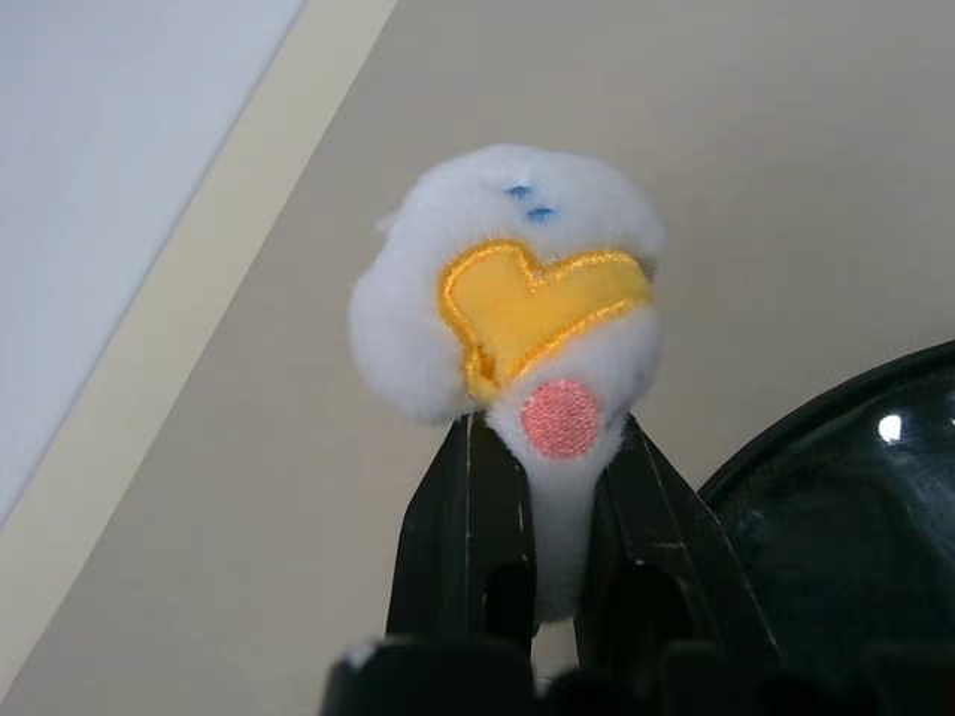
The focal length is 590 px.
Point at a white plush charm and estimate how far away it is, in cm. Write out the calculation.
Position in the image: (502, 305)
Edge pixels: (350, 317), (627, 410)
Size in the image = √((627 - 350)² + (410 - 317)²) = 292 px
True size ≈ 3.9 cm
Depth = focal length · true size / size in the image = 590 · 3.9 / 292 = 7.9 cm
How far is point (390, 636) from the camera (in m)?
0.060
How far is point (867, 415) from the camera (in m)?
0.114
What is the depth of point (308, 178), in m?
0.340
